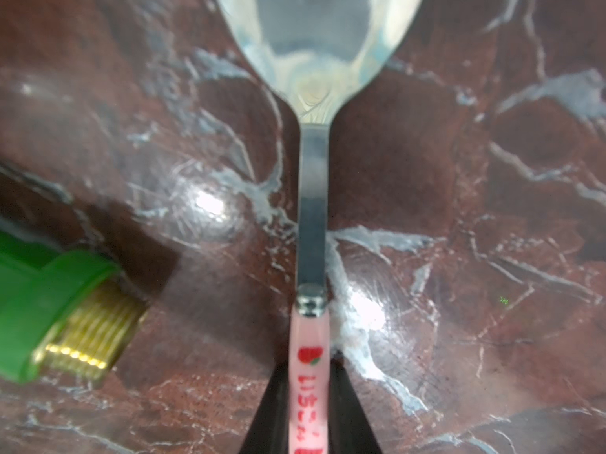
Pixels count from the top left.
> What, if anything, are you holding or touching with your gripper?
The dark gripper fingers at the bottom edge appear to be at the pink handle of the spoon.
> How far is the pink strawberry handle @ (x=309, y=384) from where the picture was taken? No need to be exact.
About 8 cm.
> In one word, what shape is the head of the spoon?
Oval
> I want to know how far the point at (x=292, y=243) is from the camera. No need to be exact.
About 7 cm.
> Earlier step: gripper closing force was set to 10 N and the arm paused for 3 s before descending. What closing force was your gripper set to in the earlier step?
10 N
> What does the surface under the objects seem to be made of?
It seems to be made of reddish-brown marble or a similar veined stone.
